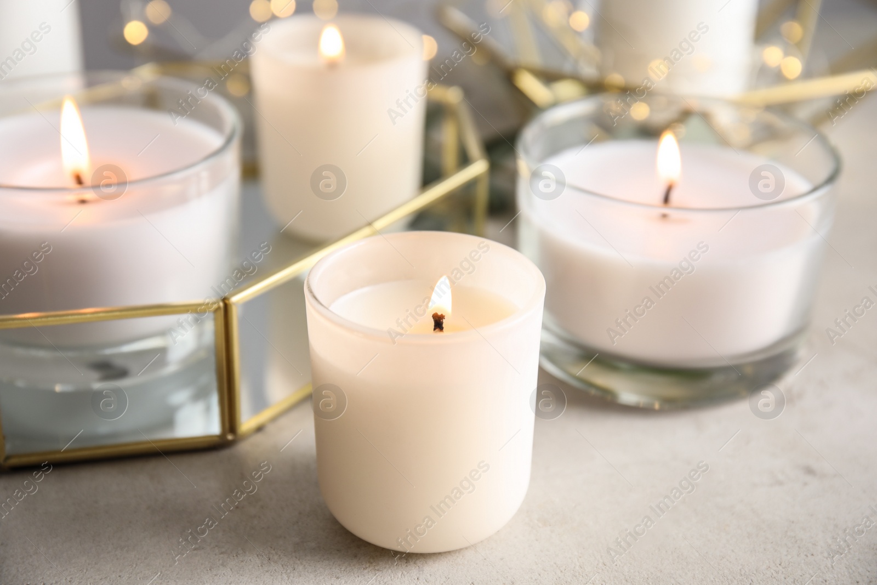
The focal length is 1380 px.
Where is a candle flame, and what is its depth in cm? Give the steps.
Pixel: (74, 144)
Opposite edges: (68, 96), (79, 185)
Size in the image = √((79 - 68)² + (185 - 96)²) = 90 px
Real size ≈ 3.1 cm
Distance from the camera = focal length · real size / size in the image = 1380 · 3.1 / 90 = 47.5 cm
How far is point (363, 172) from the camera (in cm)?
53.7
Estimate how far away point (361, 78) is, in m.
0.522
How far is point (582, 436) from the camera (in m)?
0.469
